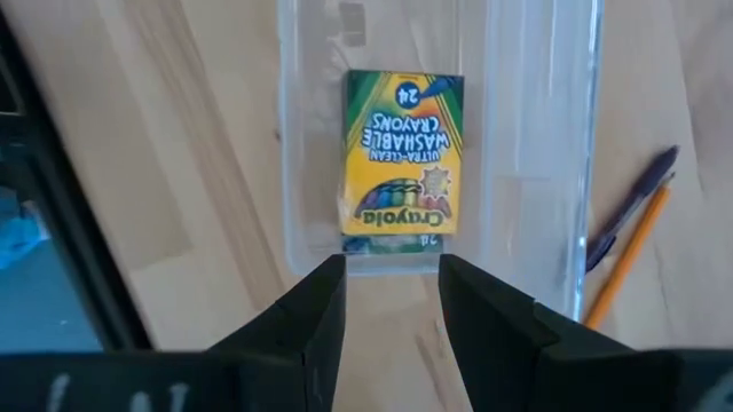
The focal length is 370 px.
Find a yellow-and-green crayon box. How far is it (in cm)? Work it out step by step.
Position in the image: (403, 155)
Opposite edges: (397, 235), (405, 73)
Apparent size = √((405 − 397)² + (235 − 73)²) = 162 px
Actual size ≈ 9.7 cm
Depth = focal length × actual size / apparent size = 370 × 9.7 / 162 = 22.2 cm
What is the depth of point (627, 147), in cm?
27.9
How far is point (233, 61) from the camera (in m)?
0.236
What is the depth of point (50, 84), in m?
0.226
